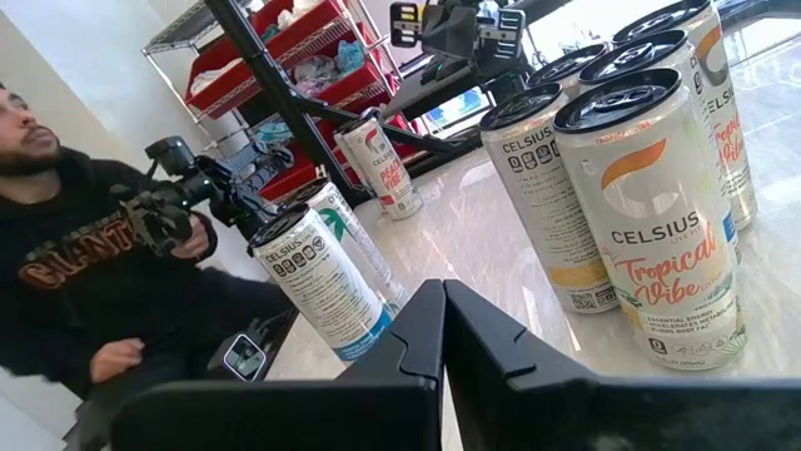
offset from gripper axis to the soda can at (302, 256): 90 millimetres to the left, then 71 millimetres down.
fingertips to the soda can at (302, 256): 212 millimetres.
